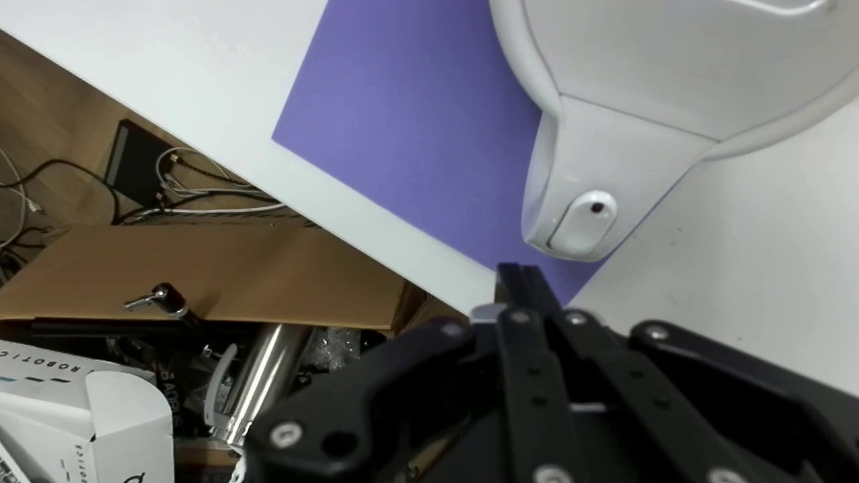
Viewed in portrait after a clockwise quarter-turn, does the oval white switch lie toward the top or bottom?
bottom
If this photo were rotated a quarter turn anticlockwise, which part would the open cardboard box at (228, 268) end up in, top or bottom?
bottom
